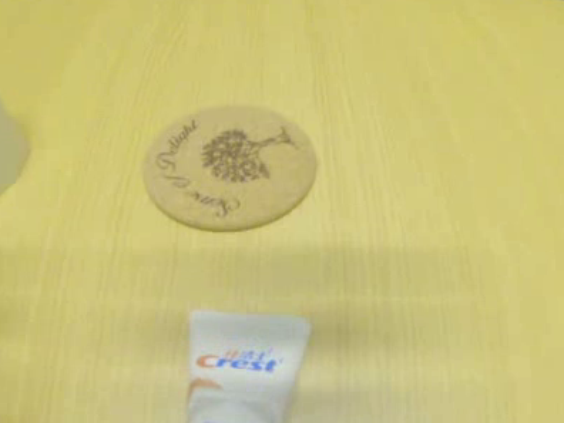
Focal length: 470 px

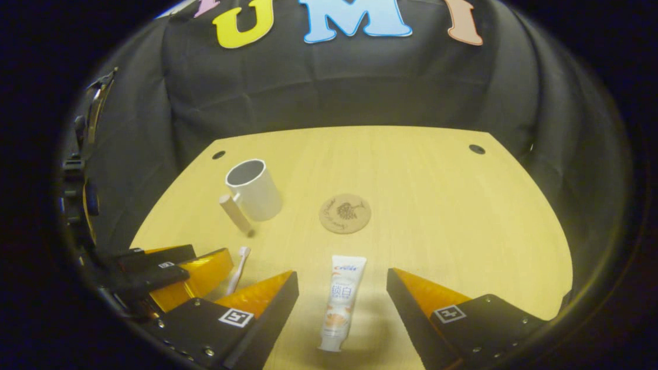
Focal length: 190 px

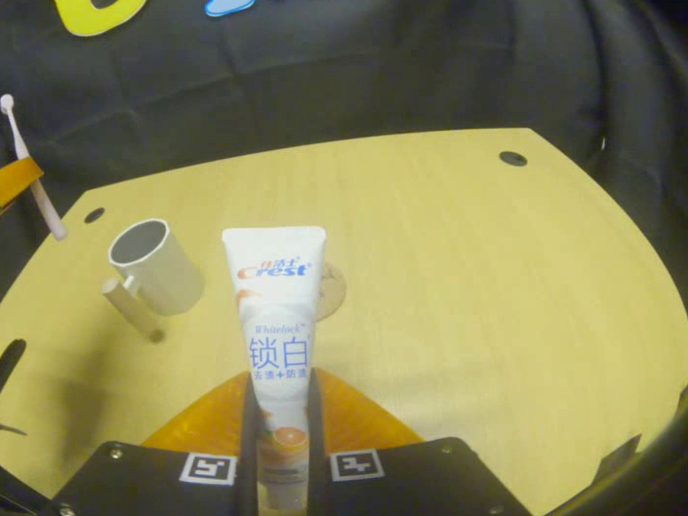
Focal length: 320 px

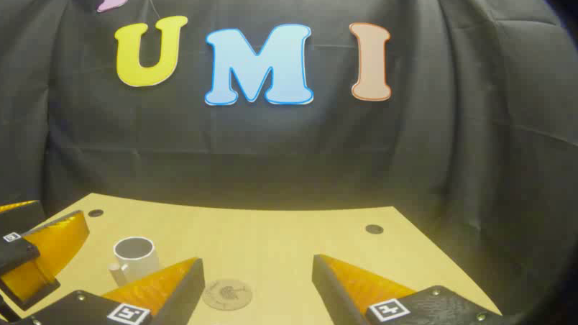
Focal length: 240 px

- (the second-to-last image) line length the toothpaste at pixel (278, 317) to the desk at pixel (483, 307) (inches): 9.7
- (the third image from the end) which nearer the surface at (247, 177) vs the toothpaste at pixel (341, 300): toothpaste at pixel (341, 300)
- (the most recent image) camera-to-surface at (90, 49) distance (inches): 22.9
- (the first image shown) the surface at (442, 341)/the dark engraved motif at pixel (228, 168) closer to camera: surface at (442, 341)
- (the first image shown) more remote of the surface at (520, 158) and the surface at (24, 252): surface at (520, 158)
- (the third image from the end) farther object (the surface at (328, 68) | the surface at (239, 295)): surface at (328, 68)
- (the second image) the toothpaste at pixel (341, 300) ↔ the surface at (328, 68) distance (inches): 27.6
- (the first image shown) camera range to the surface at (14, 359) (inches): 6.5
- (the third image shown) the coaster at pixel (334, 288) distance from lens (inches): 12.9
